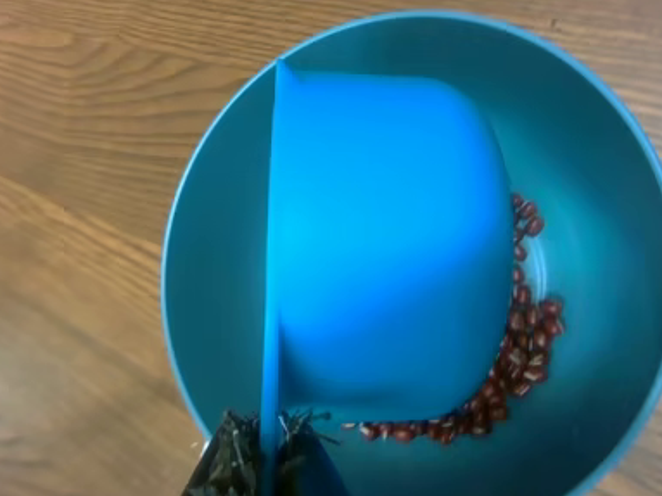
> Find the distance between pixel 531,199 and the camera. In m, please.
0.218 metres
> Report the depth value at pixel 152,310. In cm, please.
33.9 centimetres
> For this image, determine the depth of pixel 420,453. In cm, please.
21.5 centimetres
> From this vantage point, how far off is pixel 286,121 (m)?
0.105 metres
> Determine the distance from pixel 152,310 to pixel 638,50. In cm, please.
28.5 centimetres
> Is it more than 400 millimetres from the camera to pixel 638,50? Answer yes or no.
no
